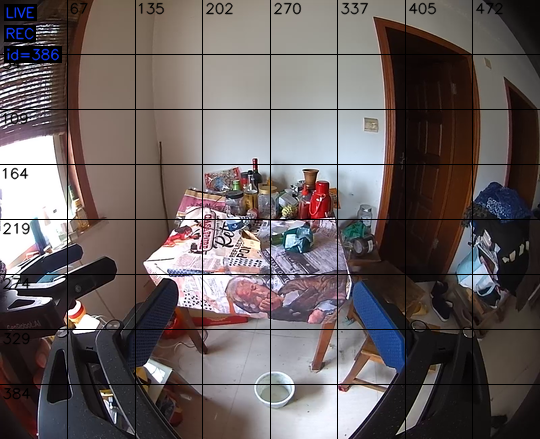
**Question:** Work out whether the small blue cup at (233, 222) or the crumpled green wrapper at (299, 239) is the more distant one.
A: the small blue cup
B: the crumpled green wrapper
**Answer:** A

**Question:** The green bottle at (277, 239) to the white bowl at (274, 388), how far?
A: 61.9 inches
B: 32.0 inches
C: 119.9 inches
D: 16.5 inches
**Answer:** B

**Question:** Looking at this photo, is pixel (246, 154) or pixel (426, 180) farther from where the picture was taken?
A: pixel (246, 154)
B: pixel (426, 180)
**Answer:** B

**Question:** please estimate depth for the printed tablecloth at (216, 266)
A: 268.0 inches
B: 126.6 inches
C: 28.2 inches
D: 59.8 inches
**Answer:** C

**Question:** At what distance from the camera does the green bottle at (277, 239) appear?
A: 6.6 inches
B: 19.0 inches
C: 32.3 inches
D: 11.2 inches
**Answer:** C

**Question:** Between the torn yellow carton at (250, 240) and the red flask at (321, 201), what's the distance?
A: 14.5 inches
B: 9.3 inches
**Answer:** A

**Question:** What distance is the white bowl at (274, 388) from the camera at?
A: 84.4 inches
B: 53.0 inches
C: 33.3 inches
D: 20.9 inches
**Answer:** C

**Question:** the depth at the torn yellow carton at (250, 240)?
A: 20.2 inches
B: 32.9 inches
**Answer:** B

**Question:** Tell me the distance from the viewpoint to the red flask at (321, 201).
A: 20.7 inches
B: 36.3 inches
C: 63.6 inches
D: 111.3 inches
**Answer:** B

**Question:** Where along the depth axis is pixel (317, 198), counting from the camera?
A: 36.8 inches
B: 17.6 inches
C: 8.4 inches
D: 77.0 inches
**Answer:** A

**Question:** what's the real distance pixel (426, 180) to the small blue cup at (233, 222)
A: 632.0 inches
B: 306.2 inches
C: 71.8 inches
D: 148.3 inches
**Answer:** C

